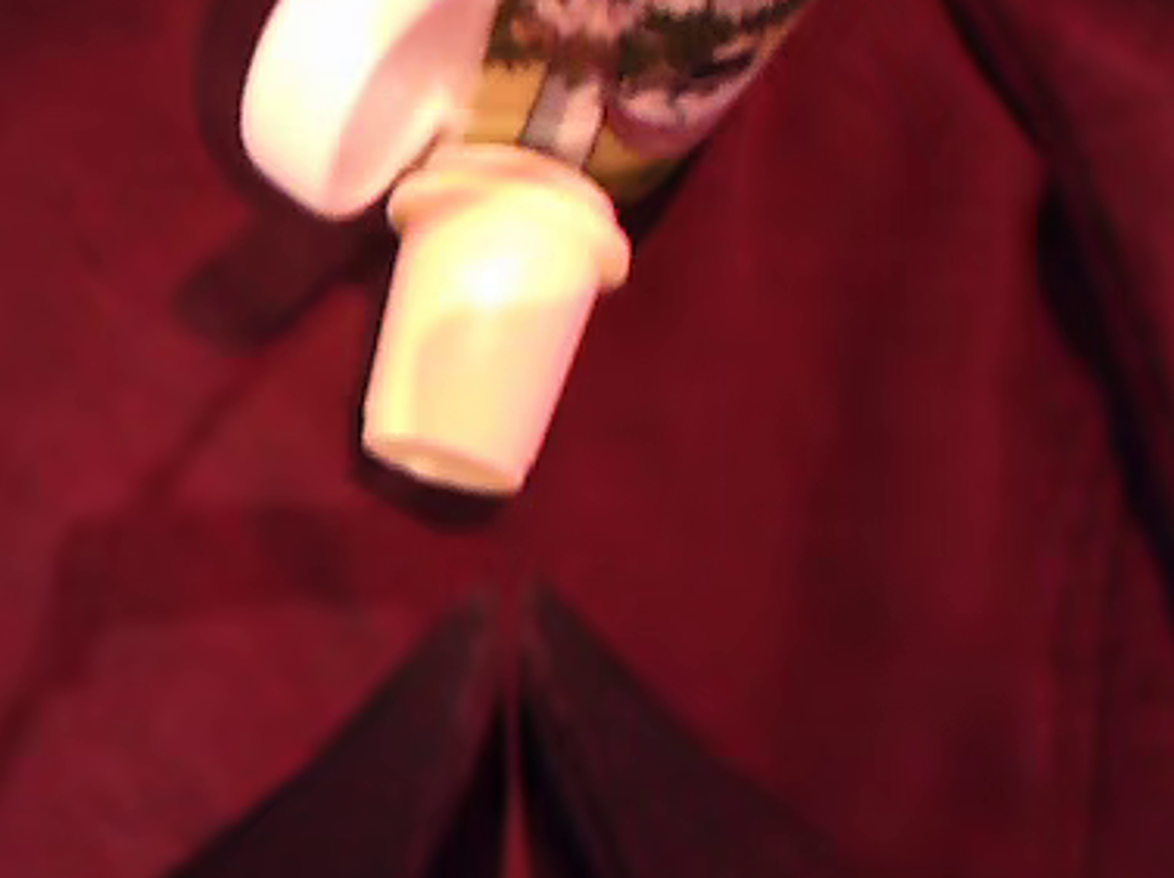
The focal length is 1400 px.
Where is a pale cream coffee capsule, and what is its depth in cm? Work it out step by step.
Position in the image: (512, 244)
Endpoints: (395, 464), (547, 160)
Size in the image = sqrt((547 - 395)^2 + (464 - 160)^2) = 340 px
Real size: about 4.9 cm
Distance = focal length * real size / size in the image = 1400 * 4.9 / 340 = 20.2 cm
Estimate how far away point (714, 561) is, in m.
0.213
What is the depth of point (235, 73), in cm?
23.4
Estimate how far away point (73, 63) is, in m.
0.227
